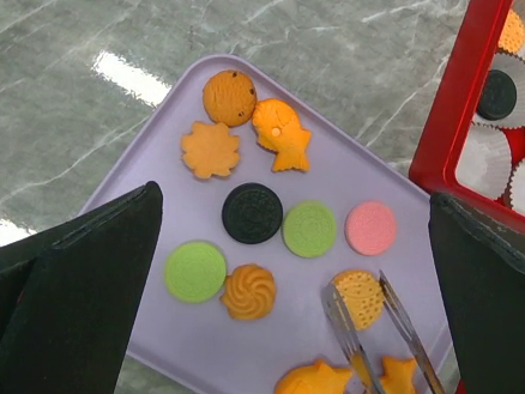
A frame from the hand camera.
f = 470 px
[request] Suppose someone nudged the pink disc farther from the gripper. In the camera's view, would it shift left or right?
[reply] right
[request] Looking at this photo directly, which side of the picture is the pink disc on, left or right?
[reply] right
